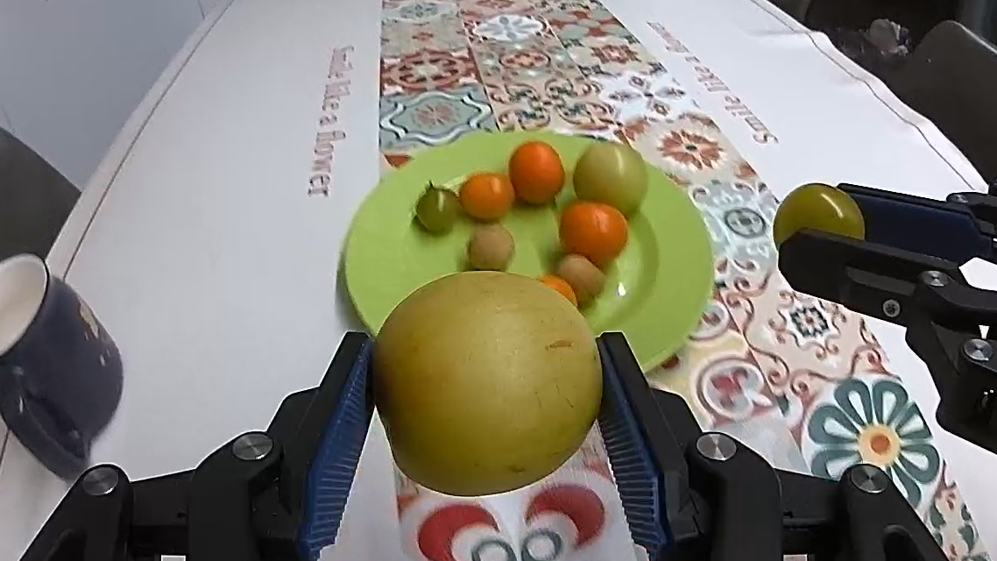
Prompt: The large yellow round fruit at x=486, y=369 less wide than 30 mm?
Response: No.

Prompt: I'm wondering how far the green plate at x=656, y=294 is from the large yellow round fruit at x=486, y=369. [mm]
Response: 217

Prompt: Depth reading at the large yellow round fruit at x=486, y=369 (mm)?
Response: 95

